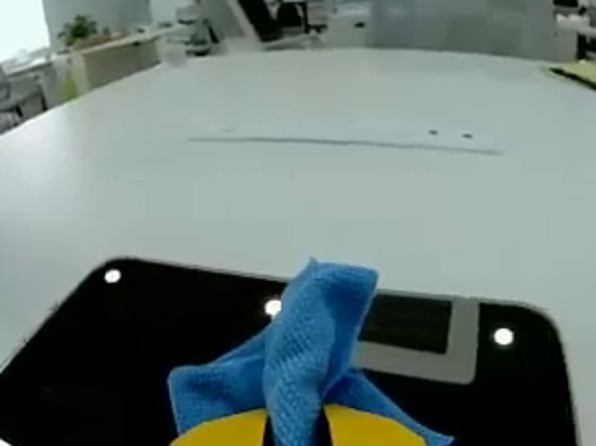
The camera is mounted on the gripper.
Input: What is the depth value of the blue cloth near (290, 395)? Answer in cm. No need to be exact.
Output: Close to 10 centimeters.
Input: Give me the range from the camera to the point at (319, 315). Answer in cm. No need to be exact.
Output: Approximately 13 centimeters.
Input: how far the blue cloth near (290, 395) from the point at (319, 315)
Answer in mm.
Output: Roughly 29 millimeters.
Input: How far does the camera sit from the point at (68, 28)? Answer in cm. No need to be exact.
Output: It's roughly 337 centimeters from the lens.
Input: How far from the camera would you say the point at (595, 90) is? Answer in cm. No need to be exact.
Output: I'd estimate 54 centimeters.
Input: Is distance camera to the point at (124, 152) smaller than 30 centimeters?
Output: no
